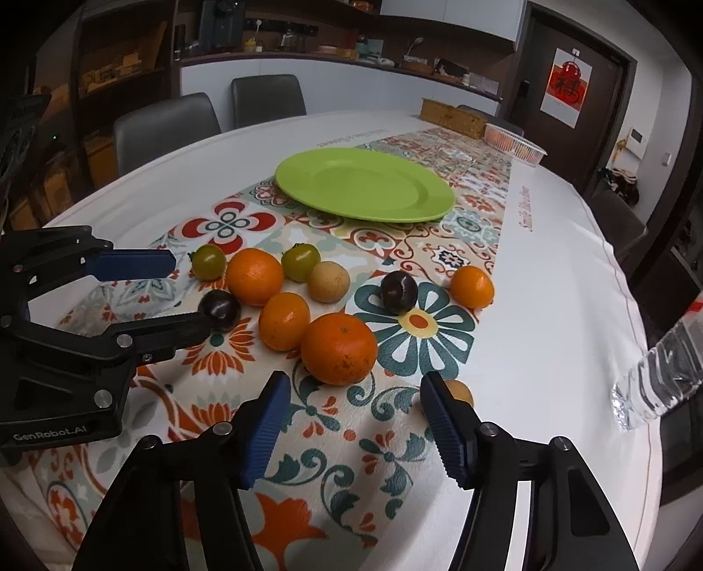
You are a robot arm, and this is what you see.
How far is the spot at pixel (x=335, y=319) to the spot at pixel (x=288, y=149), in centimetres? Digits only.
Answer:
39.1
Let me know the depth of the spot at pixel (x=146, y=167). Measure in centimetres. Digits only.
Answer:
33.5
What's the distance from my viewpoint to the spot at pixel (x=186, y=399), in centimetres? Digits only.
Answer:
12.5
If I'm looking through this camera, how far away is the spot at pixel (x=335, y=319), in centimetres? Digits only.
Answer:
14.1
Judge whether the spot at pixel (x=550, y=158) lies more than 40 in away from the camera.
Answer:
Yes.
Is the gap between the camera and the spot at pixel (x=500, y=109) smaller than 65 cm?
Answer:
No.
